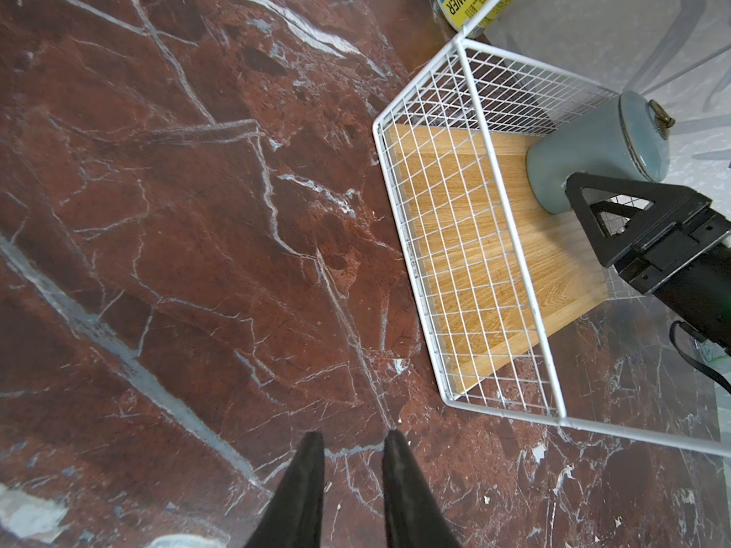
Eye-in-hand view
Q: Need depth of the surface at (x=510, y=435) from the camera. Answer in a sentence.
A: From where the picture was taken, the surface at (x=510, y=435) is about 26.0 cm away.
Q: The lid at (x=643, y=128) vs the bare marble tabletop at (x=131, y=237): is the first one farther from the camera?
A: Yes.
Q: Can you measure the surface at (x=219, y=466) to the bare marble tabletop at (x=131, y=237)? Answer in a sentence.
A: The actual distance between the surface at (x=219, y=466) and the bare marble tabletop at (x=131, y=237) is close to 10.8 cm.
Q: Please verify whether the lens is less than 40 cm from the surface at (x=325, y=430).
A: Yes.
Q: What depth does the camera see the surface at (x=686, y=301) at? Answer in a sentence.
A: The surface at (x=686, y=301) lies at roughly 24.4 cm from the camera.
